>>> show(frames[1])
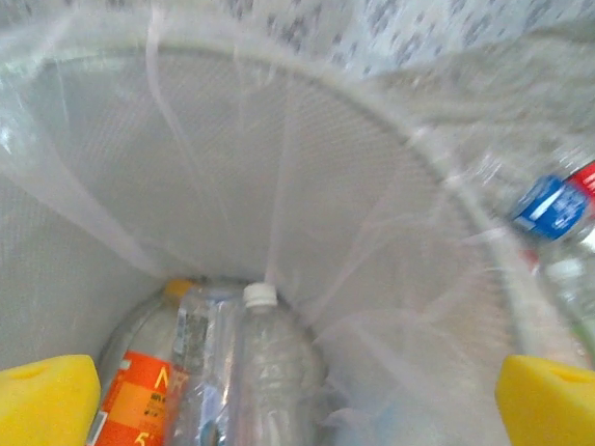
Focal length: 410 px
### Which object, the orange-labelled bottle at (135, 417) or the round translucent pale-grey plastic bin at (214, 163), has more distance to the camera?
the orange-labelled bottle

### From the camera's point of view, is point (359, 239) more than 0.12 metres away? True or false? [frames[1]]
true

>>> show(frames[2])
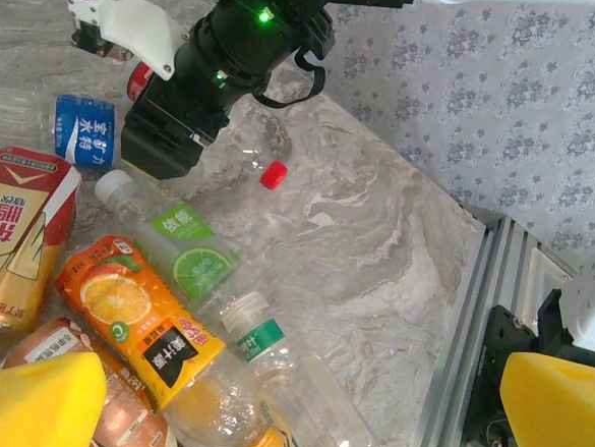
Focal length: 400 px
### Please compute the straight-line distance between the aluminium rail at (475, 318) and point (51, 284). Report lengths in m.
0.478 metres

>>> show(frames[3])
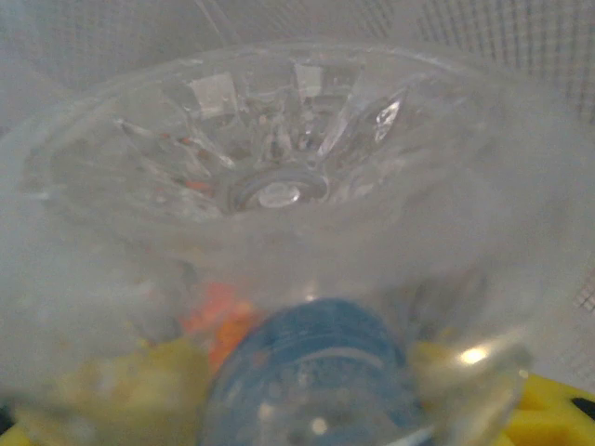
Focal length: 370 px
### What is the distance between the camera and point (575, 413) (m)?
0.057 metres

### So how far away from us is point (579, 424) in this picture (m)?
0.055 metres

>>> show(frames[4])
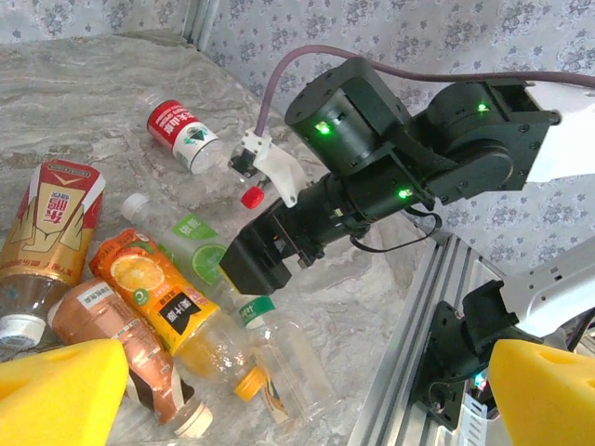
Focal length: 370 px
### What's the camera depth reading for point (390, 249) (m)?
0.606 metres

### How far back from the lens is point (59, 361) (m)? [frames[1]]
0.084 metres

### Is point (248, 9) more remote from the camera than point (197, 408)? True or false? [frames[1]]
true

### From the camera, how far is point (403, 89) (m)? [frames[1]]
0.561 metres

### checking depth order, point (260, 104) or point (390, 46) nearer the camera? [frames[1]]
point (260, 104)

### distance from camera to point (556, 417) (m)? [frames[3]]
0.057 metres

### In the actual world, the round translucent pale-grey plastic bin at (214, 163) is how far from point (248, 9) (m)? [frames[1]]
0.247 metres

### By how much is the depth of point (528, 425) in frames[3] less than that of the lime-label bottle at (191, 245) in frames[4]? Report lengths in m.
0.336 metres

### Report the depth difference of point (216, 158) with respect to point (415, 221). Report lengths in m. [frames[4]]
-0.229 metres

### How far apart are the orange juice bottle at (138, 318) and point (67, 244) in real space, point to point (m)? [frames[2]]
0.117 metres

